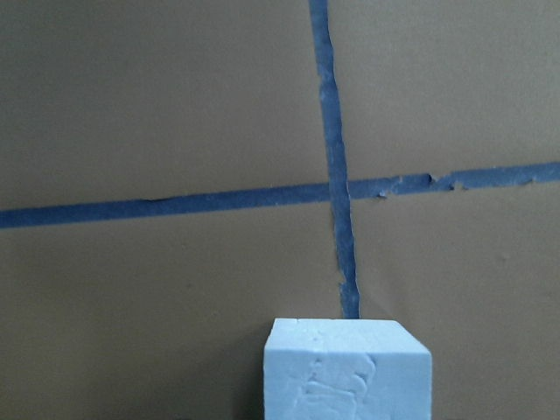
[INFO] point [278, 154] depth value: 21.4cm.
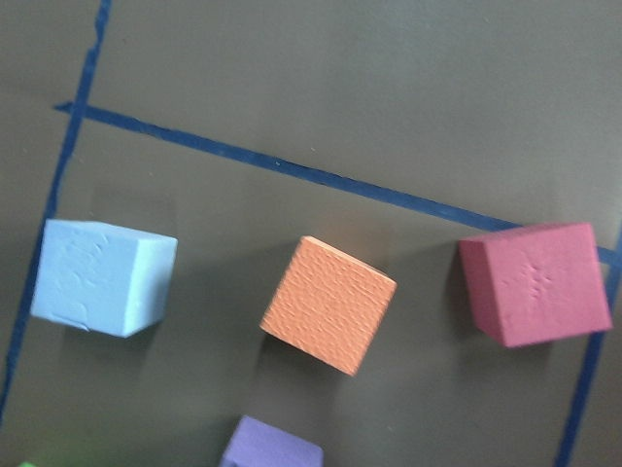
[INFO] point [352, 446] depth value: 32.2cm.
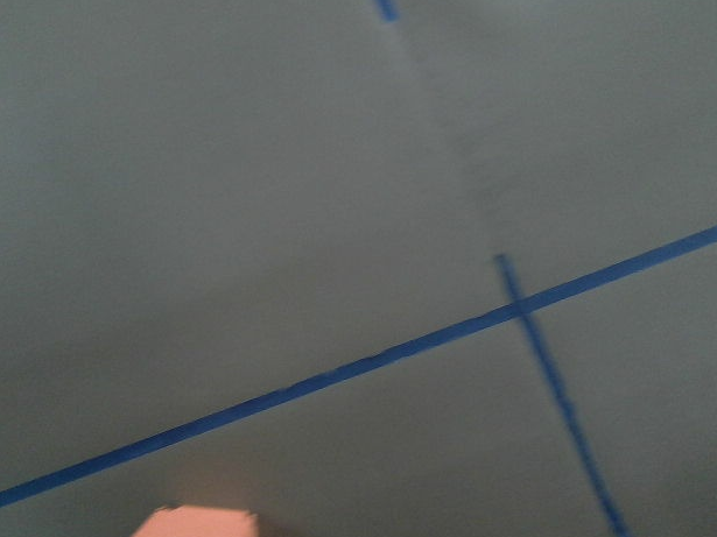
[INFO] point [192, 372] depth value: 35.4cm.
